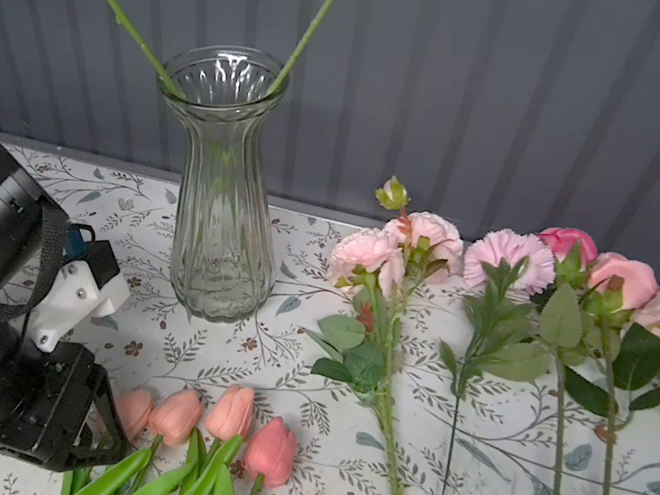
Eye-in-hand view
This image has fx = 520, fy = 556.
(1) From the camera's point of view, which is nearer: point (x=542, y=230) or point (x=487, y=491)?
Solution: point (x=487, y=491)
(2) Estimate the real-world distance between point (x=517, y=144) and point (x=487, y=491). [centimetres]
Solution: 30.2
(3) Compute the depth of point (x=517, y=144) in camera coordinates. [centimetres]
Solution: 56.3
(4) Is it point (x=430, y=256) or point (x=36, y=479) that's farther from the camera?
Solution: point (x=430, y=256)
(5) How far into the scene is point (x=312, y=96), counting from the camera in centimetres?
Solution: 56.9
